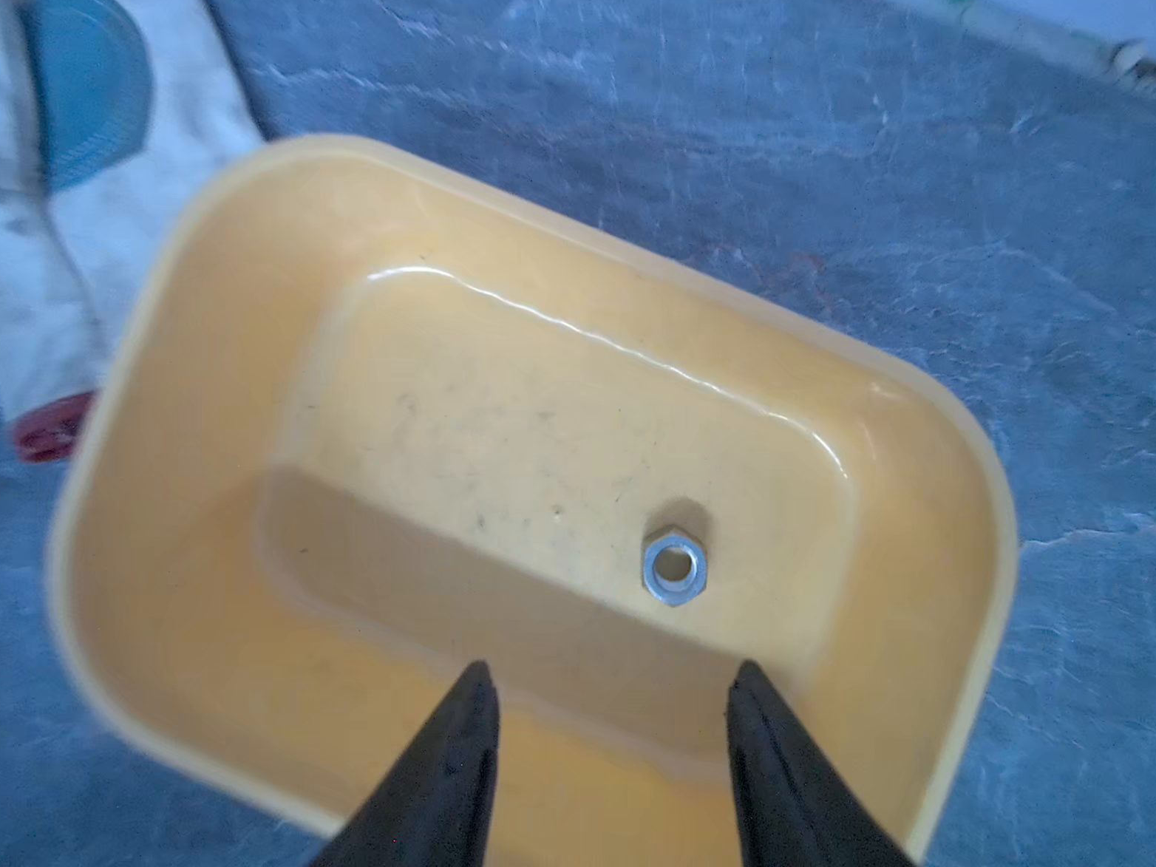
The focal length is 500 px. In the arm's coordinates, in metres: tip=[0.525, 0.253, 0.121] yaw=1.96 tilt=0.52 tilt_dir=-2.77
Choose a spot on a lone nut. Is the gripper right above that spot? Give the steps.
Lone nut: at (675, 568)
Going straight down, the gripper lands at: (607, 572)
Offset right in the image ≈ 0.026 m
Offset up in the image ≈ 0.002 m
Image right, in the arm's axes = (cos(yaw), sin(yaw)) = (cos(1.96), sin(1.96)) = (-0.379, 0.925)
Image up, in the arm's axes = (-sin(yaw), cos(yaw)) = (-0.925, -0.379)
Move = offset right × image right + offset up × image up = 0.026 × (-0.379, 0.925) + 0.002 × (-0.925, -0.379) = (-0.012, 0.023) m
New position = tip + move = (0.525, 0.253) + (-0.012, 0.023) = (0.513, 0.276) m
Distance to move = √((-0.012)² + 0.023²) = 0.026 m
Lined up (within 0.02 m)? 0.026 ≥ 0.02, so no
